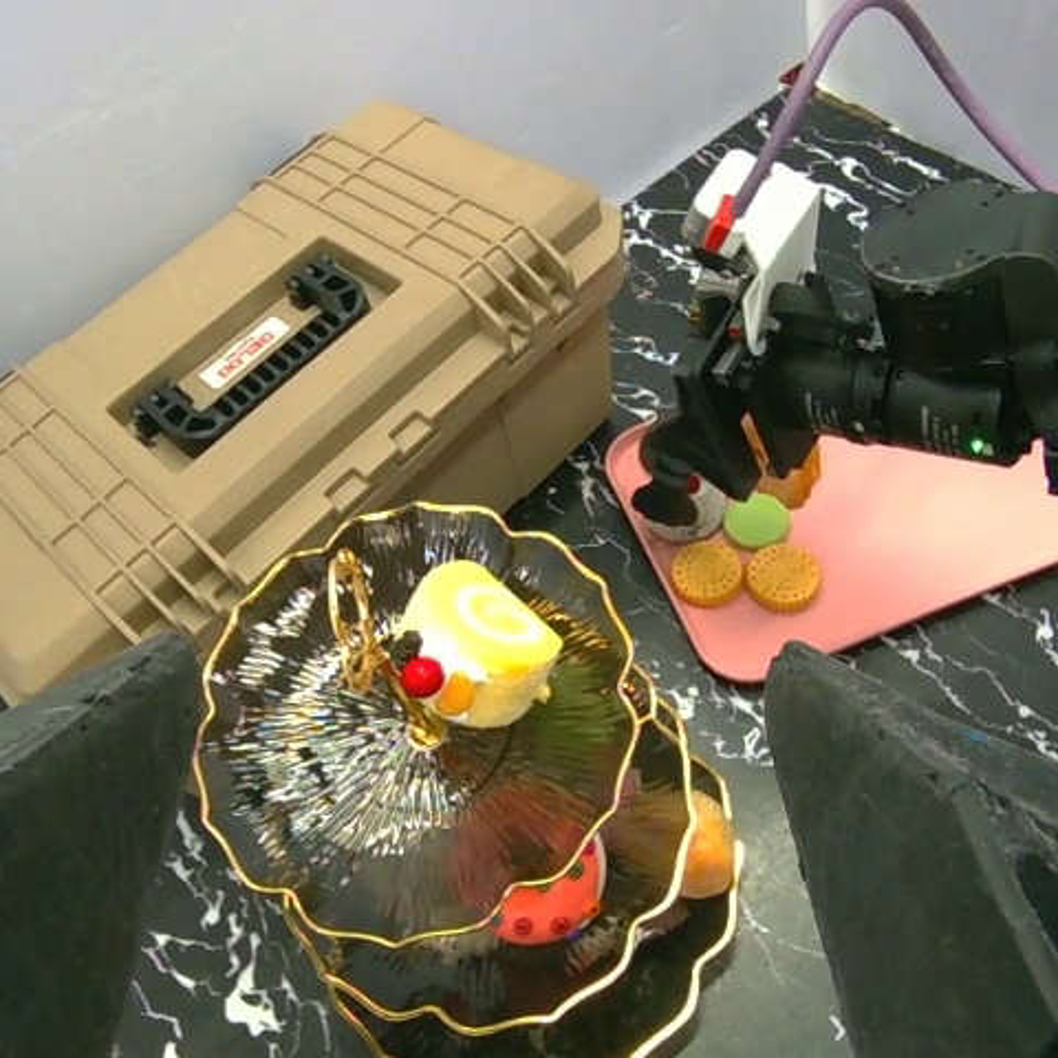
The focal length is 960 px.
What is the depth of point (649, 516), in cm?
63.3
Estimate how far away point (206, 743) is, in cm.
36.1
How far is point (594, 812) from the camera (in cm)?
33.0
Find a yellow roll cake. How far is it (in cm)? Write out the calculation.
Location: (486, 635)
Endpoints: (410, 597), (531, 706)
Span in the image = √((531 − 410)² + (706 − 597)²) = 163 px
Actual span ≈ 5.9 cm
Distance = focal length × actual span / span in the image = 960 × 5.9 / 163 = 34.7 cm
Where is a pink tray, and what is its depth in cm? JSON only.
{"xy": [946, 541], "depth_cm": 62.7}
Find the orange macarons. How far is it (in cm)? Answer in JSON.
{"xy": [785, 578], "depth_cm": 62.5}
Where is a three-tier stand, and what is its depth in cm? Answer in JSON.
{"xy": [307, 772], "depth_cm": 35.1}
